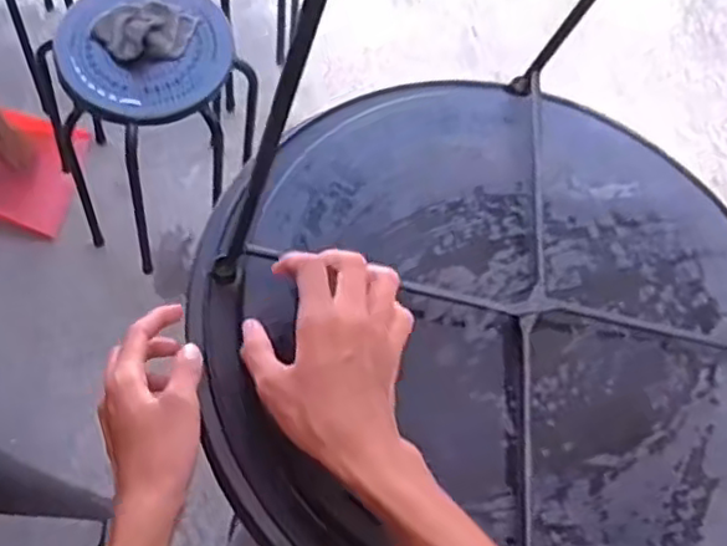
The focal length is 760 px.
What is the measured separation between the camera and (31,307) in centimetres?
138.7

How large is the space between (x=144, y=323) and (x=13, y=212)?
1.17m

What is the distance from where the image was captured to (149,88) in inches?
45.01

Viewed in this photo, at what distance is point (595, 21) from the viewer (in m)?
1.89

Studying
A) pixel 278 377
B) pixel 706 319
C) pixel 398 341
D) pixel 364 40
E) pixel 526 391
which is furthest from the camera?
pixel 364 40

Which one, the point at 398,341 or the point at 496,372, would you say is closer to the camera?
the point at 398,341

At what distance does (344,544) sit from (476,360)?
164 mm

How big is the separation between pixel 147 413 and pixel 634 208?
0.43m

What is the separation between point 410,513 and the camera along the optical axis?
42.3 centimetres

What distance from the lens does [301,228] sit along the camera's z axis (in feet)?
1.94

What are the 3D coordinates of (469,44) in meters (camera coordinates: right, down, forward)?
(0.231, -0.536, 1.875)

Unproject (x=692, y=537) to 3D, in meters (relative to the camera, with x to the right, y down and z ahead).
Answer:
(0.210, 0.176, 0.560)

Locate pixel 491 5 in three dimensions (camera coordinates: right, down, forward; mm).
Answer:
(299, -663, 1995)

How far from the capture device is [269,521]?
51.4 centimetres

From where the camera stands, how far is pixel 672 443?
59.0cm

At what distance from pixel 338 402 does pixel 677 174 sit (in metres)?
0.41

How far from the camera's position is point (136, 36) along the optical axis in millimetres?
1142

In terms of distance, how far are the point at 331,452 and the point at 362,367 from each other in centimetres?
5.4

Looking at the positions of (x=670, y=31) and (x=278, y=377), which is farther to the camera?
(x=670, y=31)

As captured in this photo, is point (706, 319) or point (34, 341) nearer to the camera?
point (706, 319)

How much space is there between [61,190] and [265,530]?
1.21 meters

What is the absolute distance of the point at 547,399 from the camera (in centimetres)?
57.6

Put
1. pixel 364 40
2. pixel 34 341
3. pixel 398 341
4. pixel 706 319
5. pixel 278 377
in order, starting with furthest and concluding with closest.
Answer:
pixel 364 40 > pixel 34 341 > pixel 706 319 > pixel 398 341 > pixel 278 377
